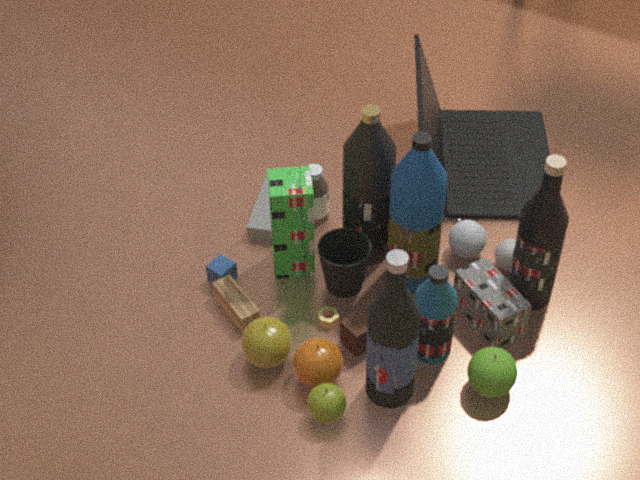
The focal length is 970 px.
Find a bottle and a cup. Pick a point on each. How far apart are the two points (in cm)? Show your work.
Bottle: at (417, 208), depth ≈ 152.5 cm
Cup: at (344, 253), depth ≈ 168.2 cm
Gap in the image plane ≈ 13.3 cm
Depth gap = 168.2 - 152.5 = 15.7 cm
Total distance = √(gap in the image plane² + depth gap²) = √(13.3² + 15.7²) = 20.6 cm
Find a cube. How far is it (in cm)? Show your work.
Position in the image: (221, 268)
Opposite edges: (206, 269), (236, 265)
Span in pixels = √((236 - 206)² + (269 - 265)²) = 30 px
True span ≈ 5.1 cm
Distance = focal length × true span / span in pixels = 970 × 5.1 / 30 = 164.9 cm
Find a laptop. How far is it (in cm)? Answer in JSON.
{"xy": [482, 152], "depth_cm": 191.1}
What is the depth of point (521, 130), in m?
1.957
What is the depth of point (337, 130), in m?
1.984
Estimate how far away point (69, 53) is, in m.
2.190
